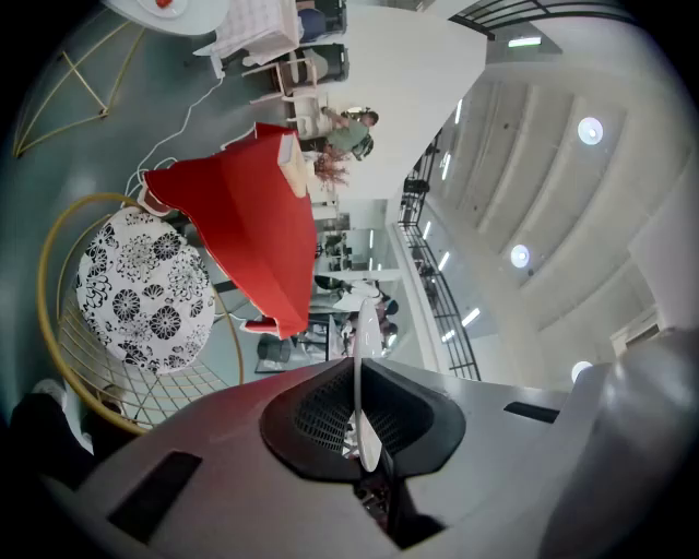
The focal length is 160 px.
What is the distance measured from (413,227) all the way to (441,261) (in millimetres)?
1741

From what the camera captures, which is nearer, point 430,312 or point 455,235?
point 430,312

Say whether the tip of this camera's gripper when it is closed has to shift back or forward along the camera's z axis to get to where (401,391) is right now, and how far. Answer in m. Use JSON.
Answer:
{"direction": "back", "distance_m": 0.044}

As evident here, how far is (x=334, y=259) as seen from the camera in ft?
20.88

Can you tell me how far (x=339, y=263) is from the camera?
6.42 metres

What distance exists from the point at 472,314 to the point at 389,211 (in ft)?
13.73

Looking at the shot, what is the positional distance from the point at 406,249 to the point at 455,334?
281.8 centimetres

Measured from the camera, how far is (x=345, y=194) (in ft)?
11.36

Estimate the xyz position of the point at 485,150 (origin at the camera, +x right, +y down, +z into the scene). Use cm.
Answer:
(436.5, -425.3, 371.1)

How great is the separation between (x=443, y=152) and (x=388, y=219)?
321.7cm

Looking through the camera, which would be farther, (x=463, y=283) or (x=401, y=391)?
(x=463, y=283)

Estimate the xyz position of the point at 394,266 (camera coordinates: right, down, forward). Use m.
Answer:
(1.261, -0.358, 4.872)

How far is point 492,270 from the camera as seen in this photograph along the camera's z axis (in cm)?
437.7

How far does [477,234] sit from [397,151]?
4500mm

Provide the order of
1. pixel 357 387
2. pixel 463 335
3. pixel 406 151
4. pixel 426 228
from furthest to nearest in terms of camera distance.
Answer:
pixel 426 228, pixel 463 335, pixel 406 151, pixel 357 387

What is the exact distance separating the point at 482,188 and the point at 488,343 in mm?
4990

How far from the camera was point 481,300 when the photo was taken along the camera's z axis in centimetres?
420.1

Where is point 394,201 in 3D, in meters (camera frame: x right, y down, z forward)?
(1.367, -2.532, 5.017)

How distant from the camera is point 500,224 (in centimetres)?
415.7

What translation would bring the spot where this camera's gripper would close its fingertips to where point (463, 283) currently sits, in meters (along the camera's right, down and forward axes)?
(3.493, 0.090, 4.552)

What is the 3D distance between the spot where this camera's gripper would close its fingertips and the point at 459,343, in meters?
4.57

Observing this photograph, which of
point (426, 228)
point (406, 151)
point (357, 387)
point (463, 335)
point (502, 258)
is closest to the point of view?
point (357, 387)

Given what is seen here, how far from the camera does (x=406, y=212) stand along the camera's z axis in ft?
18.76

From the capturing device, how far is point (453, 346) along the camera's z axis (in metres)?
3.55

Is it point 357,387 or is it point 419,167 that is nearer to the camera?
point 357,387

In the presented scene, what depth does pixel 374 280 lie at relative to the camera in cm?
434.7

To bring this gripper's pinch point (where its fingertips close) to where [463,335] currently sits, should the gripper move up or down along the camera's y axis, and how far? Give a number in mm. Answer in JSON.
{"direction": "down", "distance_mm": 1386}
